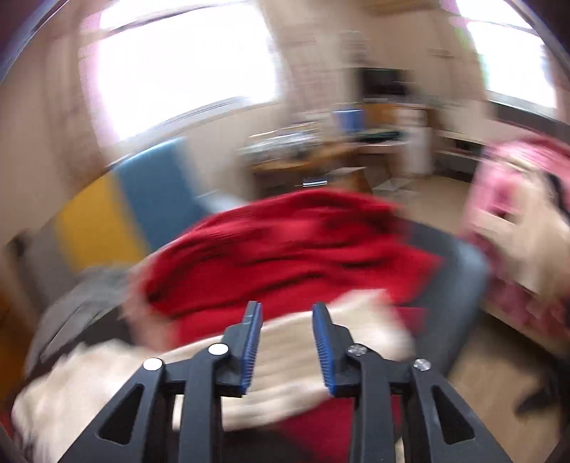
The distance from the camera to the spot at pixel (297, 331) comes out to 22.4 cm.
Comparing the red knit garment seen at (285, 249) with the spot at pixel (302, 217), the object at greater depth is the spot at pixel (302, 217).
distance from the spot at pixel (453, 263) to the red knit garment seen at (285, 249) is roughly 32.6 cm
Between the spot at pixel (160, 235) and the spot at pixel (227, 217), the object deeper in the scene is the spot at pixel (160, 235).
